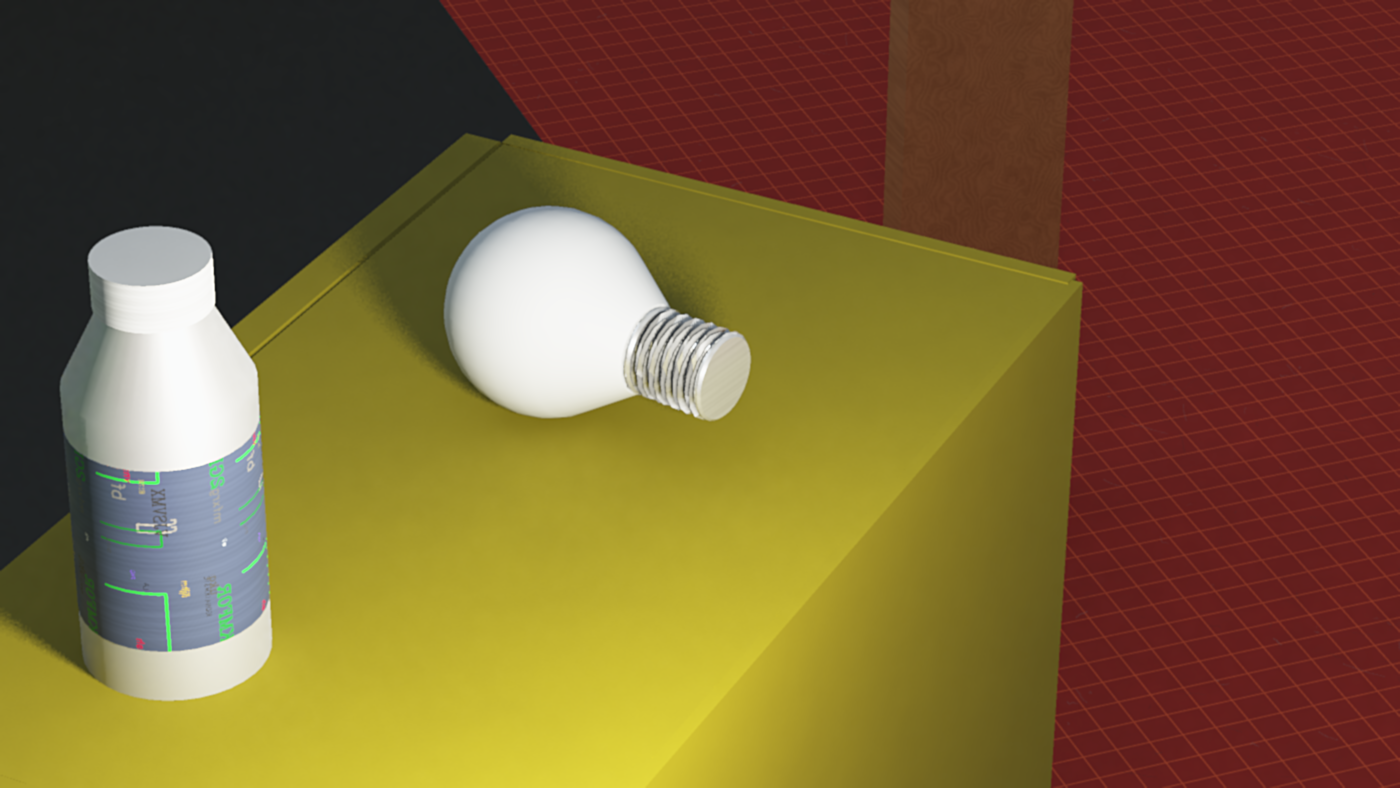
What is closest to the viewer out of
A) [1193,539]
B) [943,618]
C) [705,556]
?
[705,556]

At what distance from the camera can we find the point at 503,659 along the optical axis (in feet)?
3.51

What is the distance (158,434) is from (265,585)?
0.07m

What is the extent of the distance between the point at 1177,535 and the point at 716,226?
81.65 inches

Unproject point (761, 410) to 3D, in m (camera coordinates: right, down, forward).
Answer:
(0.017, 0.005, 1.175)

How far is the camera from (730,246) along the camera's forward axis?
1.26 m

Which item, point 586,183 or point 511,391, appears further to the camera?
point 586,183

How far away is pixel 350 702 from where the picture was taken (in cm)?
105.2

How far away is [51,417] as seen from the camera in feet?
6.85

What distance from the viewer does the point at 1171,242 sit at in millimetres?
3708

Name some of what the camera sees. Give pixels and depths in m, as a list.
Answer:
- bottle (165,476): 1.018 m

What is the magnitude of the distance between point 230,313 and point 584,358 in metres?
1.07

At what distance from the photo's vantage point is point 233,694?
3.461ft

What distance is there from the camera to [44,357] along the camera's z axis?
2.14 m

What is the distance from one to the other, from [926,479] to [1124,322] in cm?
245.1

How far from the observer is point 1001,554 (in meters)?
1.23

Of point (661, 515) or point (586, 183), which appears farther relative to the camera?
point (586, 183)

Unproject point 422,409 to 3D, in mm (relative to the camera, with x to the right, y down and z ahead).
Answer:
(-78, 4, 1174)
